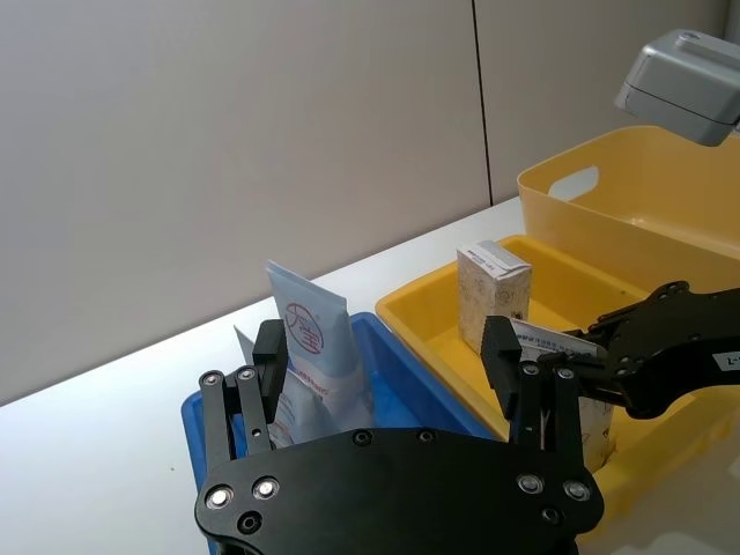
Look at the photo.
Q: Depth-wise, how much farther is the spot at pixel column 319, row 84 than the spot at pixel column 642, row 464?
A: ~247 millimetres.
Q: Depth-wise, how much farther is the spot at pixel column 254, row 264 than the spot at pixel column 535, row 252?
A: ~110 millimetres.
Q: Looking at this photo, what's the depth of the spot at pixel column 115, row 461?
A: ~401 millimetres.
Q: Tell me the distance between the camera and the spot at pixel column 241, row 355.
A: ~493 millimetres.
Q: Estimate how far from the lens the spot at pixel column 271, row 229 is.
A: ~554 millimetres.
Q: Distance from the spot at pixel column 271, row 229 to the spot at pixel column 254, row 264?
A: ~48 millimetres.
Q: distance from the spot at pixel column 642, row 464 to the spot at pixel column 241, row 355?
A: ~378 millimetres.
